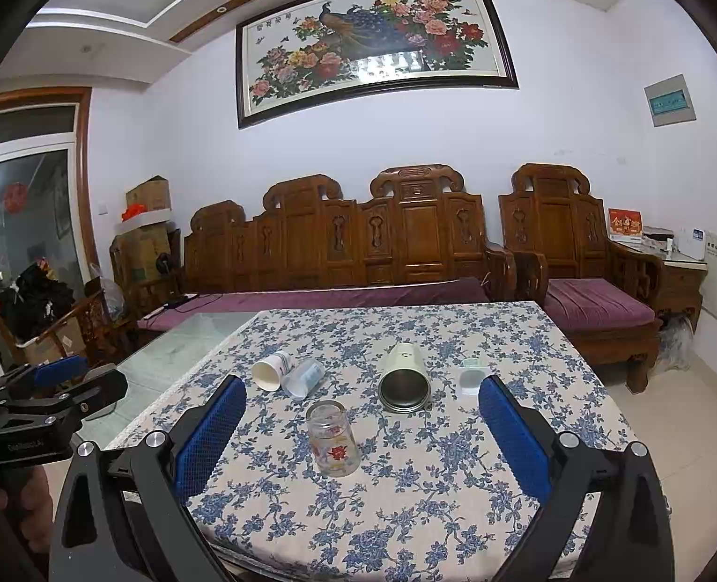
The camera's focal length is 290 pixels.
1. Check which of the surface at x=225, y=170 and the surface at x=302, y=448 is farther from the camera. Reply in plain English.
The surface at x=225, y=170 is further.
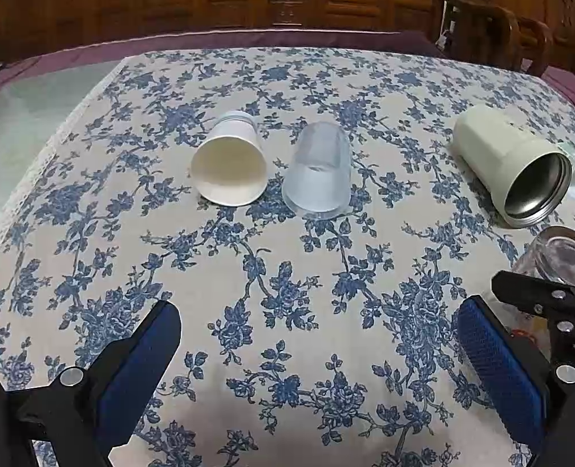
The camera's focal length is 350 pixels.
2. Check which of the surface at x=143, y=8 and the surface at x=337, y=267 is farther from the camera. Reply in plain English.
The surface at x=143, y=8 is further.
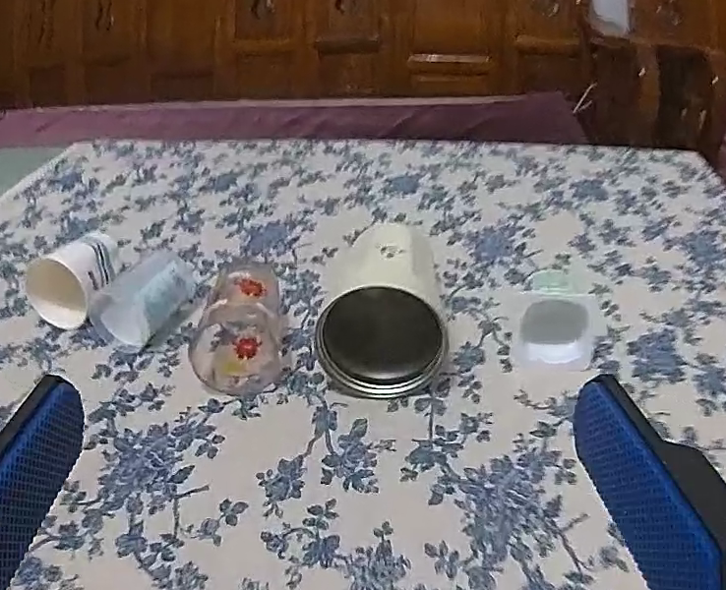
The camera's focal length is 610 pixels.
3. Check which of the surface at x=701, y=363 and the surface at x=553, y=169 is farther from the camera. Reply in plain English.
The surface at x=553, y=169 is further.
